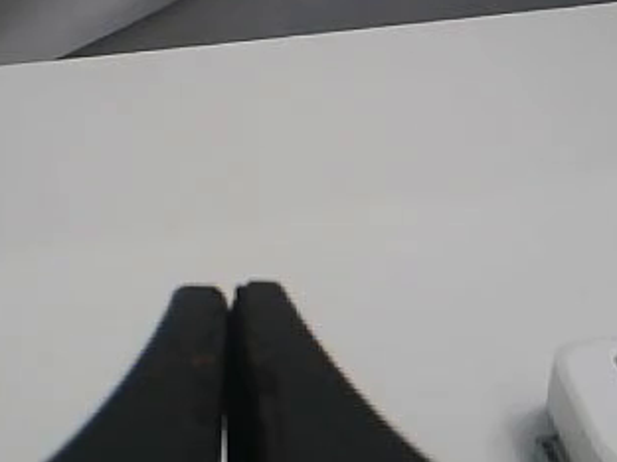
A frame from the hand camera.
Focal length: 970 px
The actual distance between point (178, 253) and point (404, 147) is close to 15.7 centimetres.
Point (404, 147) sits 56.4 centimetres from the camera.
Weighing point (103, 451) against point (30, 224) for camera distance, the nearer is point (103, 451).
